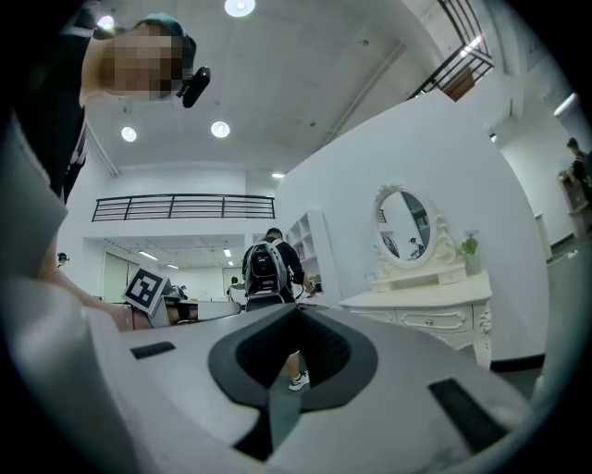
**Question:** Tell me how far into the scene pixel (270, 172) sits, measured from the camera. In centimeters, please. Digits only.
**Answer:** 507.4

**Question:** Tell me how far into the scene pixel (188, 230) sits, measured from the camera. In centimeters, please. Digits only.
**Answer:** 317.8

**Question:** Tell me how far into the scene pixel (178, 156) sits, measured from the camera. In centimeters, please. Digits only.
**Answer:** 351.3

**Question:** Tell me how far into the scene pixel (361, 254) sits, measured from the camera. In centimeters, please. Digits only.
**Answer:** 140.2

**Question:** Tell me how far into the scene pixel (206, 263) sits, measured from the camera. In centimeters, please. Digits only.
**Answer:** 512.9

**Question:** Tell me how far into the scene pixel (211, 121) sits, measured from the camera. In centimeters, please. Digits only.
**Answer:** 333.0

